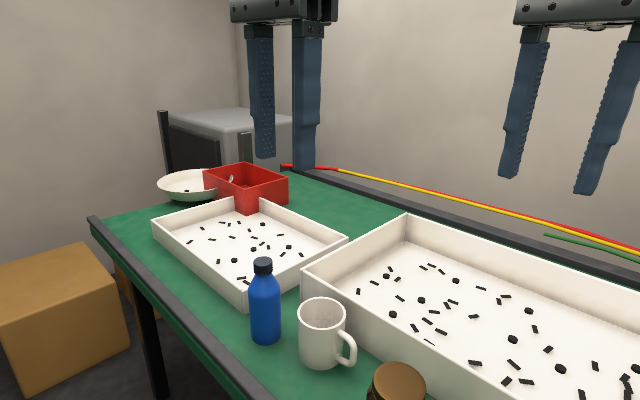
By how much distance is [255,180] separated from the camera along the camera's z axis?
4.306ft

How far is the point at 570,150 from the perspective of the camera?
113.4cm

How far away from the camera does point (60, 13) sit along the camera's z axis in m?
1.580

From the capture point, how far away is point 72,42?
164.0 centimetres

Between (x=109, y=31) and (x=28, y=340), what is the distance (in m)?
1.437

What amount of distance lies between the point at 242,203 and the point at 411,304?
1.982 ft

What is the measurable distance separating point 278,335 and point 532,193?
1.081m

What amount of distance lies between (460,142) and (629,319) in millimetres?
858

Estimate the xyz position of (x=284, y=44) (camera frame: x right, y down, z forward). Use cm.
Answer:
(-19.8, -86.5, 192.3)

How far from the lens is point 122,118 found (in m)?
1.883

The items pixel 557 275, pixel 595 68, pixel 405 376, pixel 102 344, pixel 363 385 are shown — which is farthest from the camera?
pixel 102 344

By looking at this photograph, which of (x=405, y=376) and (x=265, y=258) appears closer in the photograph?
(x=405, y=376)

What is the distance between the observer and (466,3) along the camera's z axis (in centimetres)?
123.6

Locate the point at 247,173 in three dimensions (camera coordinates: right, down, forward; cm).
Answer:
(-28.1, -10.3, 133.9)

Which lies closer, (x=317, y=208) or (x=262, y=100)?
(x=262, y=100)

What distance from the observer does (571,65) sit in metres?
1.076

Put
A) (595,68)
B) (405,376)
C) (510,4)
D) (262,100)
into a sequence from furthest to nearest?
(510,4) → (595,68) → (405,376) → (262,100)

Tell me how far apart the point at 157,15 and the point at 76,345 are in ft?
5.425

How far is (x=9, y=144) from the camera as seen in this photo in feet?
5.184

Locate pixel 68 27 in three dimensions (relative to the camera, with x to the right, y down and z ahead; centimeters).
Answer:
(-117.5, -80.6, 161.4)

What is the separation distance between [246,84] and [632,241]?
2073 mm

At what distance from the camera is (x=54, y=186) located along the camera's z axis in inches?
68.80

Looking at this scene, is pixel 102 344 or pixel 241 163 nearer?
pixel 241 163
